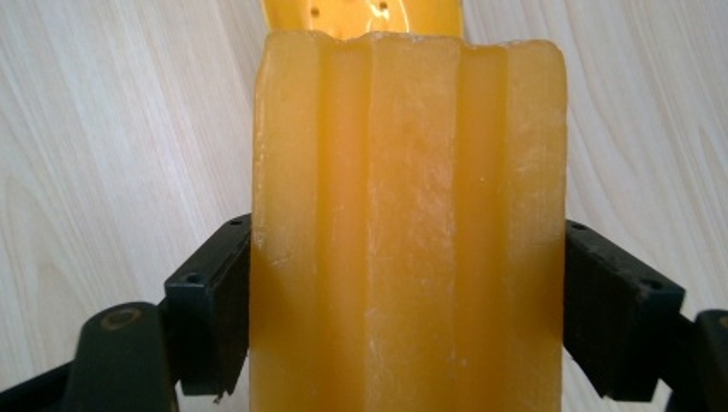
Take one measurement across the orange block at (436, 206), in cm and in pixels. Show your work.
Physical size ≈ 6.5 cm
Edges: (253, 206), (564, 206)
Size in the image = 564 - 253 = 311 px
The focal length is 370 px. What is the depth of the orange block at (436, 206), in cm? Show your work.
Depth = focal length × physical size / size in the image = 370 × 6.5 / 311 = 7.7 cm
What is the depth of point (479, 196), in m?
0.077
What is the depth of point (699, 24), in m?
0.217
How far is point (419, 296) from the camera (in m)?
0.076
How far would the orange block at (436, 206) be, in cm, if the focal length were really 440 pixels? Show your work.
Depth = focal length × physical size / size in the image = 440 × 6.5 / 311 = 9.2 cm
